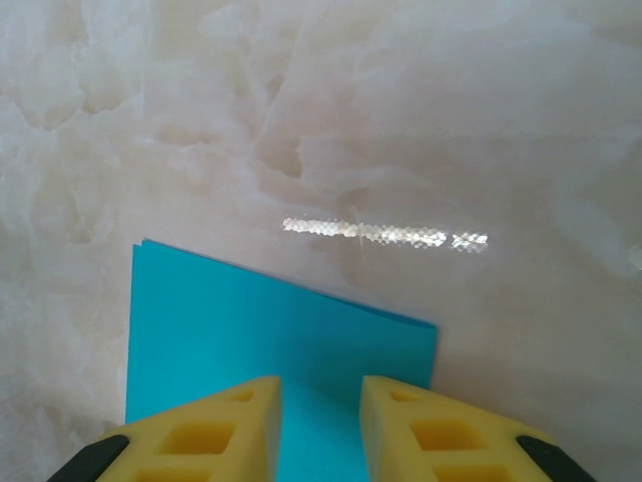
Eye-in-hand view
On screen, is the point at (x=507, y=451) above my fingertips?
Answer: no
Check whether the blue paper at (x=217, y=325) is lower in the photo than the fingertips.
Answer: no
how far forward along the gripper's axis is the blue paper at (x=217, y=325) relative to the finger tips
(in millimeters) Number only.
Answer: 21
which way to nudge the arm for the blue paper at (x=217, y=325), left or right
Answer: left
